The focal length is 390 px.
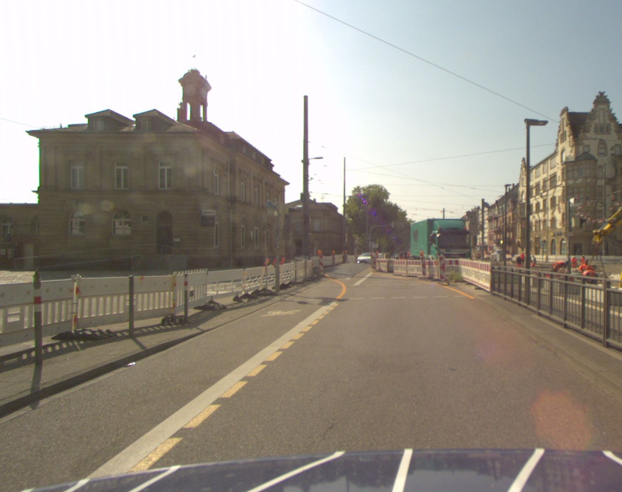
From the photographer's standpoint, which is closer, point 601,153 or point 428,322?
point 428,322

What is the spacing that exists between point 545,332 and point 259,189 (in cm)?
3861

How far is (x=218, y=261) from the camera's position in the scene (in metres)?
35.1

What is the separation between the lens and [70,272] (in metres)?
32.4

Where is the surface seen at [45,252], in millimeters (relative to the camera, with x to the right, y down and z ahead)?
(-18985, 546, 35389)

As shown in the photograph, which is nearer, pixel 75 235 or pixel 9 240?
pixel 75 235

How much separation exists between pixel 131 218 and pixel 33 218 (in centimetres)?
1392

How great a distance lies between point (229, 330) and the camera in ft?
31.2

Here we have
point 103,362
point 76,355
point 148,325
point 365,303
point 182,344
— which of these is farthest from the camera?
point 365,303

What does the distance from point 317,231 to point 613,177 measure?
52.8 metres

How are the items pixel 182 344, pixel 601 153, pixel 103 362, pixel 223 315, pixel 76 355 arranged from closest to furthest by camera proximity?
pixel 103 362, pixel 76 355, pixel 182 344, pixel 223 315, pixel 601 153

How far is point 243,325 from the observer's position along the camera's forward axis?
10001mm

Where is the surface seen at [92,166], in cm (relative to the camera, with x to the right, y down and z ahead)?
(-1556, -594, 3468)

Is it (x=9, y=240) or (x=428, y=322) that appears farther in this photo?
(x=9, y=240)

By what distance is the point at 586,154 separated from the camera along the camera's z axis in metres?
49.0

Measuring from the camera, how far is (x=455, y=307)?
10.4m

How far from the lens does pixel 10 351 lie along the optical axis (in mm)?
7109

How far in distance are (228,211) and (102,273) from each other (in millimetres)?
10817

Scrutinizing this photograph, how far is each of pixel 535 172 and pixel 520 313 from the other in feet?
239

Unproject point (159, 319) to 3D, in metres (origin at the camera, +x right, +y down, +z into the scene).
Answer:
(-3.14, 1.65, 9.73)

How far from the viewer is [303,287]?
1829 cm

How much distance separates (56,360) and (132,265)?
2585cm

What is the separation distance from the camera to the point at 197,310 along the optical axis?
11462 millimetres
